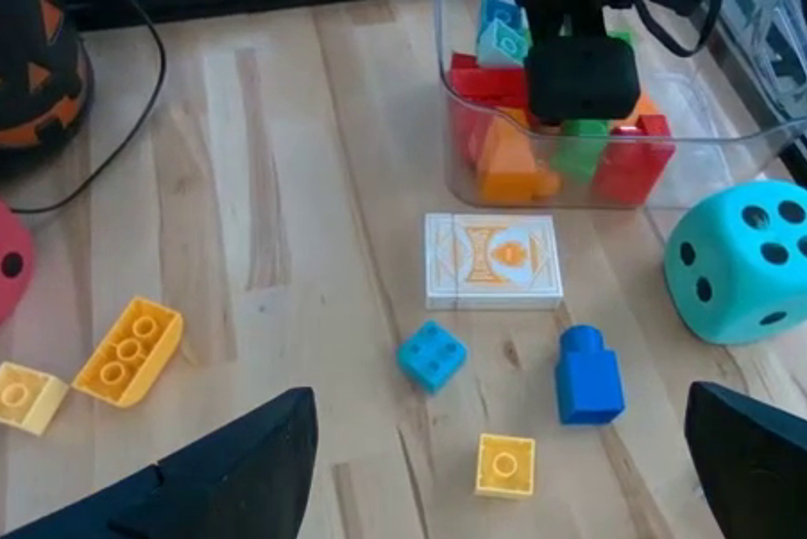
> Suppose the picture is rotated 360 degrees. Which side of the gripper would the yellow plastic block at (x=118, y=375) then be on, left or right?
left
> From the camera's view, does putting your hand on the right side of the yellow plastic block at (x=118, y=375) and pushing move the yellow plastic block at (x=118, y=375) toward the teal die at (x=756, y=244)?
no
